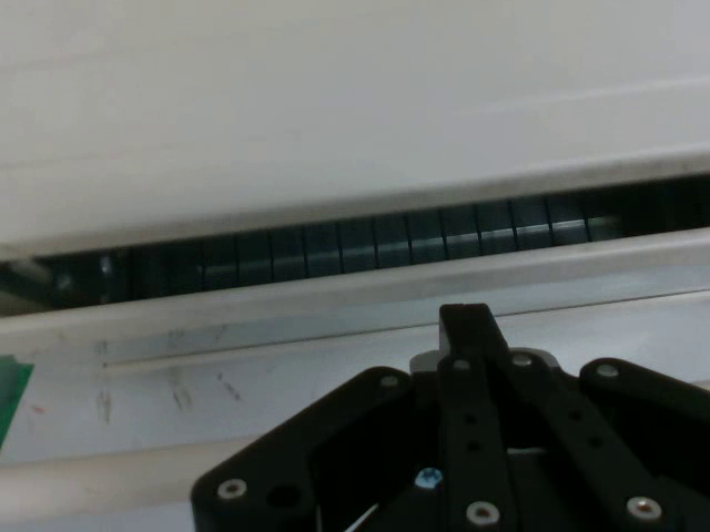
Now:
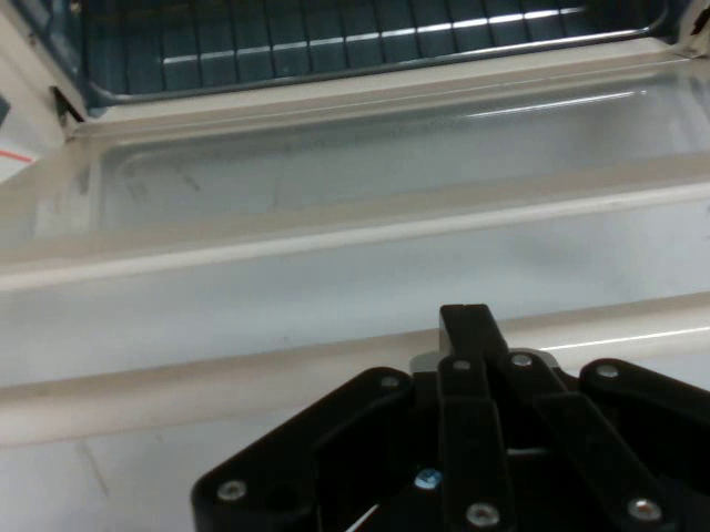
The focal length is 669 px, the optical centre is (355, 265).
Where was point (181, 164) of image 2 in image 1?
[219, 369]
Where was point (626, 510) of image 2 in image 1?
on the gripper
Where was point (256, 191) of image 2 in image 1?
[291, 400]
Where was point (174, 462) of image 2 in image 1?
out of view
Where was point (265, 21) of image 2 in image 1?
[298, 242]
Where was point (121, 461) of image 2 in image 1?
out of view
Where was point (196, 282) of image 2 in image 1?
hidden
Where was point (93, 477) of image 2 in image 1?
out of view
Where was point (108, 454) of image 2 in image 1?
out of view
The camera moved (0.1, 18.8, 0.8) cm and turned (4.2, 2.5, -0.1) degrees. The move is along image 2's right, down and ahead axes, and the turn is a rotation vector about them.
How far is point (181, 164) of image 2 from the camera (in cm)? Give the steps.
Same point in image 1: (219, 369)
Lens distortion: small
With the camera's turn undone = (219, 369) rotated by (-4.2, -2.5, 0.1) degrees = (186, 421)
Parallax in y = 421 − 164 = 257 px
Pixels from centre = 421 − 265 = 156 px
Depth = (focal length × move down − pixels from centre × move ahead) / parallax = (669 × 18.8 − 156 × 0.8) / 257 = (12577.2 − 124.8) / 257 = 12452.4 / 257 = 48.5 cm
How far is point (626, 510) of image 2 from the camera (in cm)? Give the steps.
Same point in image 1: it moves with the camera, so can't triangulate
Estimated depth ≈ 9.3 cm
